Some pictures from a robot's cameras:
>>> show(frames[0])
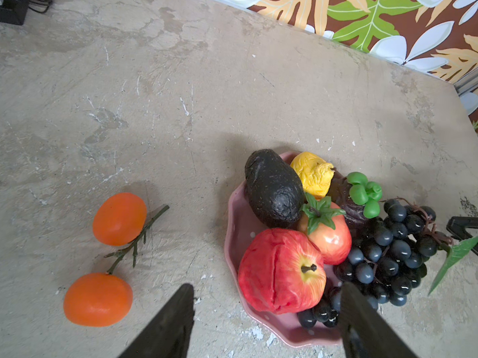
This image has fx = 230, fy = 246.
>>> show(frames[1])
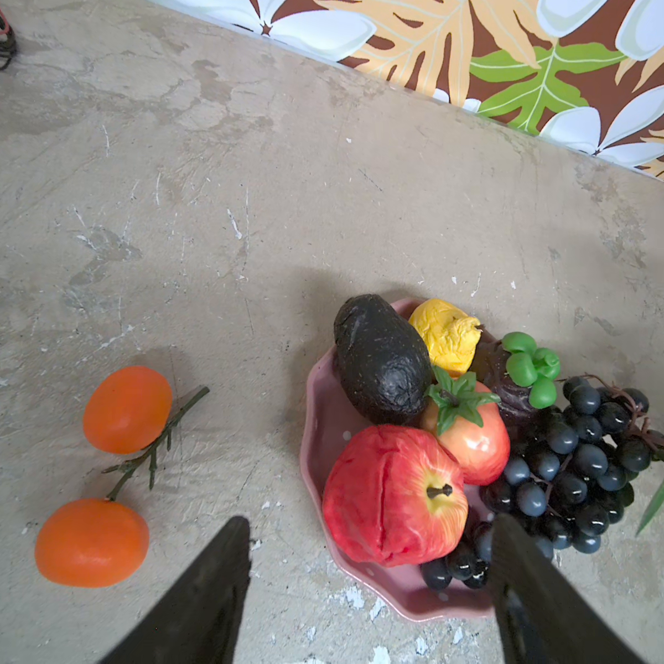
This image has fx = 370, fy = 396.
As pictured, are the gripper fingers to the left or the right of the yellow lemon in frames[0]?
left
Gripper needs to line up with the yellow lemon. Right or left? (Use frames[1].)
right
